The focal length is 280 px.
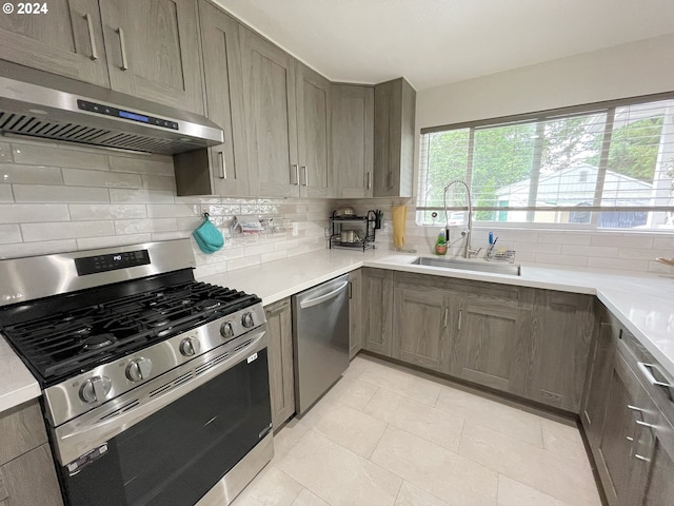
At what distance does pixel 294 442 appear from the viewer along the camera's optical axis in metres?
1.59

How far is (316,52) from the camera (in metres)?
1.85

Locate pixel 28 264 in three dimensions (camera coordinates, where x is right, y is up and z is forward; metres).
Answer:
(-1.17, -0.04, 1.07)

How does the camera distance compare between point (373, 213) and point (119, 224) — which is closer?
point (119, 224)

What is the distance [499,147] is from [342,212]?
4.63 ft

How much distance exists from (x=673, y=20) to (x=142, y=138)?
9.03 ft

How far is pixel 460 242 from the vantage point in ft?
7.81

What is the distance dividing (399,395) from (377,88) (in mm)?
2364

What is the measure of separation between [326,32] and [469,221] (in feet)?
5.45

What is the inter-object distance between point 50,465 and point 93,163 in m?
1.13

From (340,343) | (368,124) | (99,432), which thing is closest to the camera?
(99,432)

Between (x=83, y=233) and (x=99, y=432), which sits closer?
(x=99, y=432)

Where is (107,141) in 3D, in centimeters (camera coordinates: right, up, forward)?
(-100, 48, 122)

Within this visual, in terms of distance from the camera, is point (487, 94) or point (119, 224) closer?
point (119, 224)

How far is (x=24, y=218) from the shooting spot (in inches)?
43.0

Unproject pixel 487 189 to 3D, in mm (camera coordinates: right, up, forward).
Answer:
(1223, 519, 2293)

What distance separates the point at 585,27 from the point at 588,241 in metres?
1.28

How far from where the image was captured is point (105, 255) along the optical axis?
128cm

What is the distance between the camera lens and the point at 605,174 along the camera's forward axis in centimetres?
188

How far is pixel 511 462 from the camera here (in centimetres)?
146

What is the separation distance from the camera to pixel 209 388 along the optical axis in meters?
1.10

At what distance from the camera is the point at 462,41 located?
5.64ft

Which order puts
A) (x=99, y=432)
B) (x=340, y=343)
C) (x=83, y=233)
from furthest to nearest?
(x=340, y=343) → (x=83, y=233) → (x=99, y=432)
